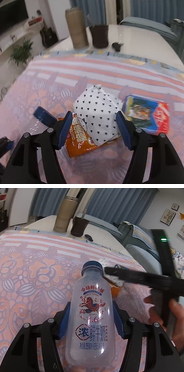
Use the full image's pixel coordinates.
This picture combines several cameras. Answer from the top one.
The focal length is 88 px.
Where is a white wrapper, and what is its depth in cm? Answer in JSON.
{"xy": [96, 113], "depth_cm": 13.1}
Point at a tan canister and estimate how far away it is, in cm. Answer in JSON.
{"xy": [78, 28], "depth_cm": 25.7}
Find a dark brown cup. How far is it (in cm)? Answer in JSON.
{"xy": [99, 36], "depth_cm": 27.5}
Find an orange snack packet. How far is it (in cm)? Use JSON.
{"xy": [79, 140], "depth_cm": 11.8}
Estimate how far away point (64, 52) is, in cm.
32.7
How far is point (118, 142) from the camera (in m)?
0.116
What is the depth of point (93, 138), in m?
0.118
